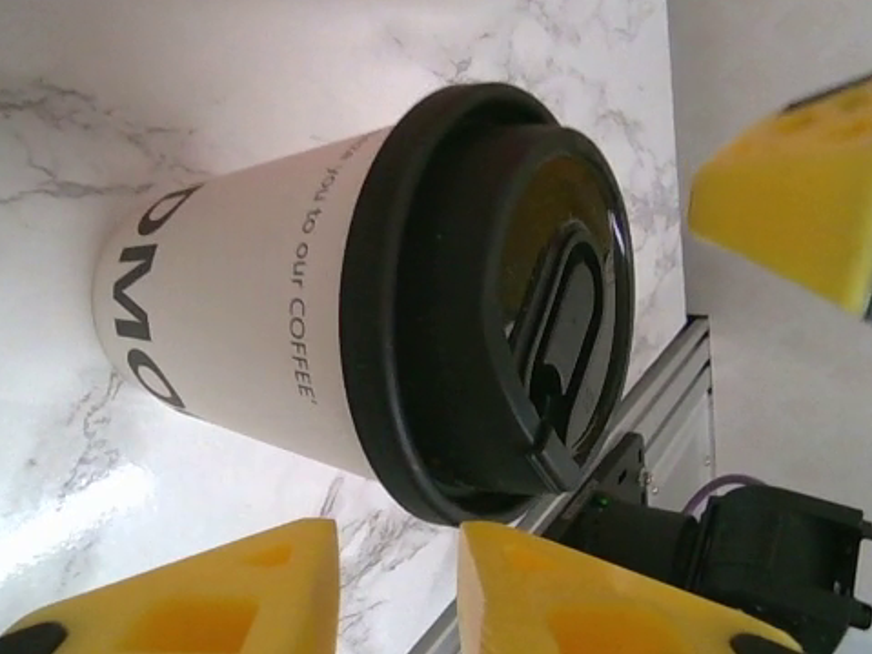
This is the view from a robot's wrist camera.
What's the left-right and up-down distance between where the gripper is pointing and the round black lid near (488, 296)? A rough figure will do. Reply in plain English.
Approximately 1 cm to the right and 2 cm up.
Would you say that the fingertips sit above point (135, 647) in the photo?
Yes.
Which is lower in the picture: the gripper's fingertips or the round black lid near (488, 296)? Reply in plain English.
The gripper's fingertips are lower in the picture.
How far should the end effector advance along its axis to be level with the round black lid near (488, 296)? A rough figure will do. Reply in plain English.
Around 3 cm forward.
